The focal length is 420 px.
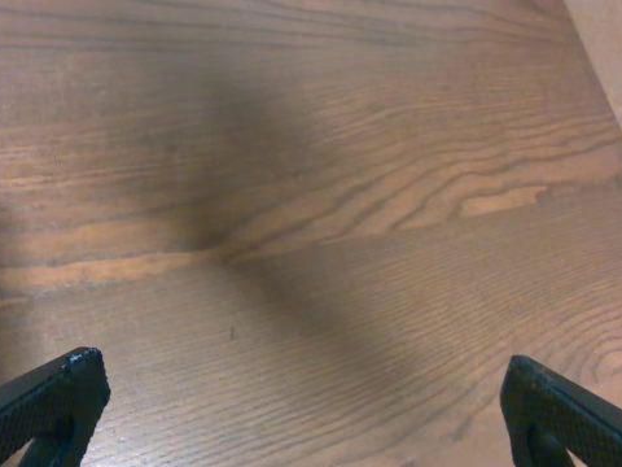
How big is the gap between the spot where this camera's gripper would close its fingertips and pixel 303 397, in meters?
0.236

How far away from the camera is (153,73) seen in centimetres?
34.6

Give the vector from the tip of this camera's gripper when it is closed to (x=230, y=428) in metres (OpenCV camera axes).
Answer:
(-0.053, 0.102, 0.197)

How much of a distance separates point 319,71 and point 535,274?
28.9 cm

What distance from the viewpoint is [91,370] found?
89mm

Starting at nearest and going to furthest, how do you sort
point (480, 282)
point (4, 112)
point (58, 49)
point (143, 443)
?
point (143, 443)
point (4, 112)
point (58, 49)
point (480, 282)

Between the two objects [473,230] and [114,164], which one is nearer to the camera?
[114,164]

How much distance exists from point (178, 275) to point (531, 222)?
1.151ft

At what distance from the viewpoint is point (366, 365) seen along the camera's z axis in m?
0.336

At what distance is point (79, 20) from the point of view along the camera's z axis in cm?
33.8

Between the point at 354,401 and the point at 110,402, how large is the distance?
17.4 cm

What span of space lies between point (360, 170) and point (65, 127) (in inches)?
9.62

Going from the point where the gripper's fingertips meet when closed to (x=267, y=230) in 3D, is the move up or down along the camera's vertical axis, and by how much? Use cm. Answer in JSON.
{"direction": "up", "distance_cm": 3.7}

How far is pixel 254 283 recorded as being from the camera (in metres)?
0.325

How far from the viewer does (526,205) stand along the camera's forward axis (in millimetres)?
439

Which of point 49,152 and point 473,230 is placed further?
point 473,230

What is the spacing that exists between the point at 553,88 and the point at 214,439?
0.524 m

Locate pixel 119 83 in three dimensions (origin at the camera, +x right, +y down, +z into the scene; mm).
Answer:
(-155, -121, 334)

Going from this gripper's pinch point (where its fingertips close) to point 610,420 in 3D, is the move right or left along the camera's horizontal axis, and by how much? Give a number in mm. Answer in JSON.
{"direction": "right", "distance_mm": 50}

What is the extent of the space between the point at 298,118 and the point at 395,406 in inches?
10.12

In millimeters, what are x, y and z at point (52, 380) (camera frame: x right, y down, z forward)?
(-47, 27, 75)

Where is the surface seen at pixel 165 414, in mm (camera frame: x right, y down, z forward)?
(-99, 122, 281)

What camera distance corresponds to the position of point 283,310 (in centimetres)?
32.7

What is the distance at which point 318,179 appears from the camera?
1.210 ft

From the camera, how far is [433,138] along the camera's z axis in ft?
1.394

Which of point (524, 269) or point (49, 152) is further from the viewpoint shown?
point (524, 269)

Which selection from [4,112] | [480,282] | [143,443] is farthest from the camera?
[480,282]
